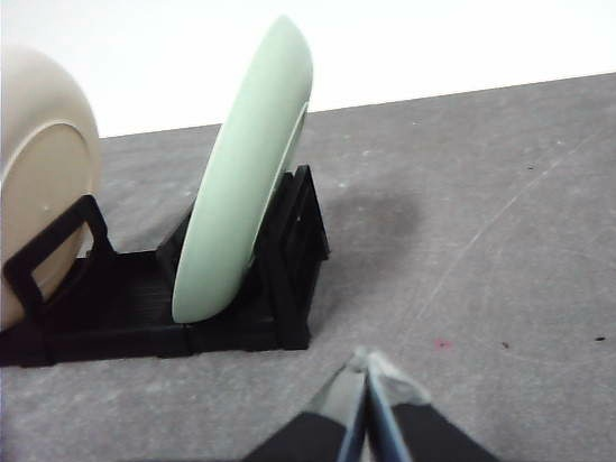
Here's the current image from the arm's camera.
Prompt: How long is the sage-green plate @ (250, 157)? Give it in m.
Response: Around 0.171 m long.

